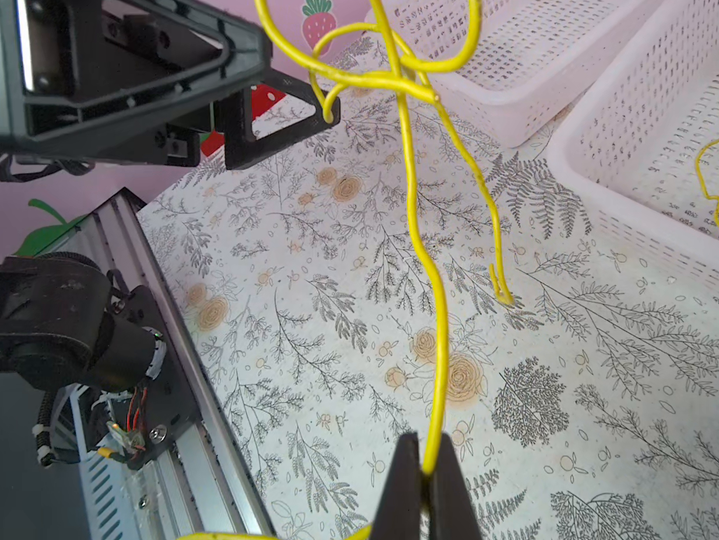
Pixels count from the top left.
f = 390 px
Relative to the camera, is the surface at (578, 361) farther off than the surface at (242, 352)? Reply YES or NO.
NO.
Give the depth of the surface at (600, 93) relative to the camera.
About 27.5 cm from the camera.
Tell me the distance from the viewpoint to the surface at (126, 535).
Estimated at 39.2 cm.
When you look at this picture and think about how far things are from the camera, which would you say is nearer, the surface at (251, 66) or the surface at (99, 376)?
The surface at (251, 66), by the look of it.
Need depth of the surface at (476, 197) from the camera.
It's 40.8 cm away.
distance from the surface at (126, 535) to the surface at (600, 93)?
Straight line: 52.5 cm.
